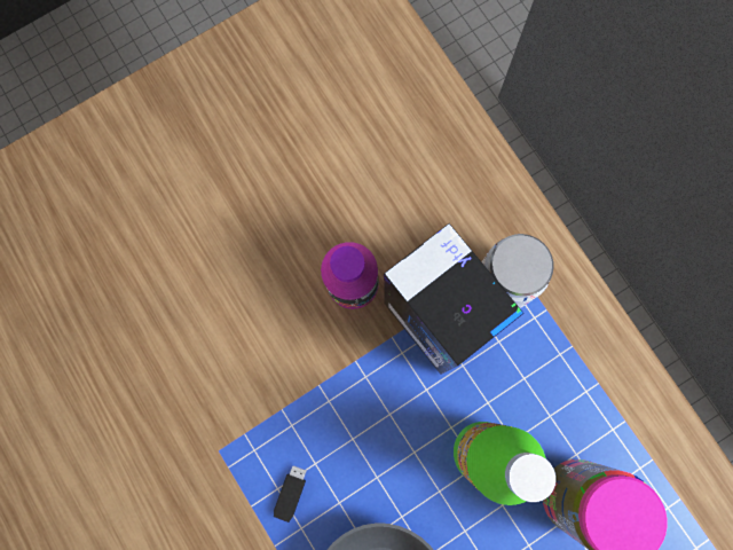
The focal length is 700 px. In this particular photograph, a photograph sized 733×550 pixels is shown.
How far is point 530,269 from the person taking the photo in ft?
2.018

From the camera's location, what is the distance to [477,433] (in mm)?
589

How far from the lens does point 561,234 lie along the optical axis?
72.5 centimetres

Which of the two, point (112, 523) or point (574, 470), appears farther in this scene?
point (112, 523)

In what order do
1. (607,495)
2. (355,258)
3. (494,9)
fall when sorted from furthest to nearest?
(494,9)
(355,258)
(607,495)

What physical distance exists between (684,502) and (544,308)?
0.225m

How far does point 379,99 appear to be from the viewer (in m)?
0.756

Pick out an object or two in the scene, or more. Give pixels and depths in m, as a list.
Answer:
- plug [290,494]: 0.676 m
- jar [606,508]: 0.545 m
- box [447,299]: 0.540 m

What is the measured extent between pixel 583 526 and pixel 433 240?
250 millimetres

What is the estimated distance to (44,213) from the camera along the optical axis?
0.744 meters

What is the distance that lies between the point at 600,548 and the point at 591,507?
3.1 centimetres

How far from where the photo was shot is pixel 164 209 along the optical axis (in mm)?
741

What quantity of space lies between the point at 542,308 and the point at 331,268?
234 millimetres

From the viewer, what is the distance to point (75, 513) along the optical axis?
0.689 m

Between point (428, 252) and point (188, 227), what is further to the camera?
point (188, 227)

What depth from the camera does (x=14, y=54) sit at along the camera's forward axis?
5.601 ft

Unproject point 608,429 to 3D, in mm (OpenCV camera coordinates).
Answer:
(237, 151, 689)

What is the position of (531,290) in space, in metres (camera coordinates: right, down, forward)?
(0.144, 0.013, 0.612)
